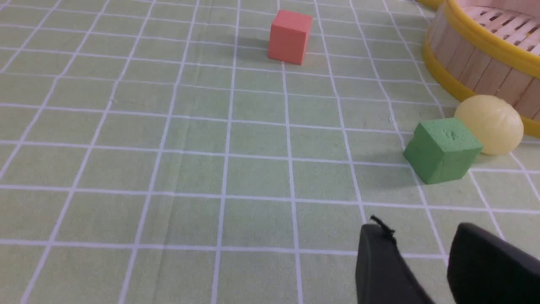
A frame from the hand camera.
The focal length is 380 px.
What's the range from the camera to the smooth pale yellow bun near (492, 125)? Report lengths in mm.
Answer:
298
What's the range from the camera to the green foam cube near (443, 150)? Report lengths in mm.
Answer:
265
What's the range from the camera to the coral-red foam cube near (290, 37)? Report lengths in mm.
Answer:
364
